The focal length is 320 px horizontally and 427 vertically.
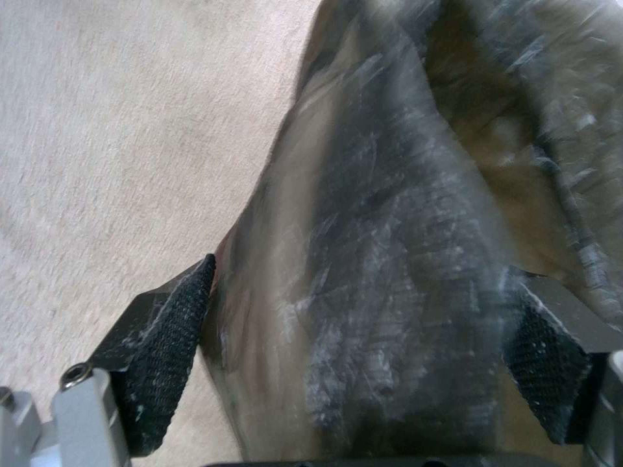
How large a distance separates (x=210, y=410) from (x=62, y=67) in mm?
292

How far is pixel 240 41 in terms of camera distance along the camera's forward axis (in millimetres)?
386

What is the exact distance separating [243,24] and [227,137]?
0.122 metres

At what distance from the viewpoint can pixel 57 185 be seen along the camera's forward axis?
0.947ft

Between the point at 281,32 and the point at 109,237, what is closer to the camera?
the point at 109,237

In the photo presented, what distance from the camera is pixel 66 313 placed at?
0.268 metres

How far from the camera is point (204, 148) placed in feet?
1.118

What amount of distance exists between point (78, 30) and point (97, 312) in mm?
224

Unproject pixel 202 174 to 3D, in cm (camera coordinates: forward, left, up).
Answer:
(33.4, 11.3, 5.1)

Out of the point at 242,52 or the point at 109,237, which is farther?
the point at 242,52

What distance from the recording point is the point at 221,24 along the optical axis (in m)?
0.382

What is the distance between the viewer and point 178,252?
12.06 inches

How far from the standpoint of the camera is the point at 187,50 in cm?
36.1

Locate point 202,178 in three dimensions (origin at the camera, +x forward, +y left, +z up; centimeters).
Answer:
(33.2, 11.3, 4.7)

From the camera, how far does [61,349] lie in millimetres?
261

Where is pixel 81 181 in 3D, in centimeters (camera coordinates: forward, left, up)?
(29.6, 21.5, 4.0)

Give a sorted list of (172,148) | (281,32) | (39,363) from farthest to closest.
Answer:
(281,32) > (172,148) > (39,363)

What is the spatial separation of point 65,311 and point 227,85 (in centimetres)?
23.4

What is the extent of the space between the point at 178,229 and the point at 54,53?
0.183 meters

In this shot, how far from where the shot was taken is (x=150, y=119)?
329 mm

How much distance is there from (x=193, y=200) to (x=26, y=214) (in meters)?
0.139

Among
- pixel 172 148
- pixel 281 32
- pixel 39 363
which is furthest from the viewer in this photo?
pixel 281 32

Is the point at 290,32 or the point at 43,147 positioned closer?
the point at 43,147
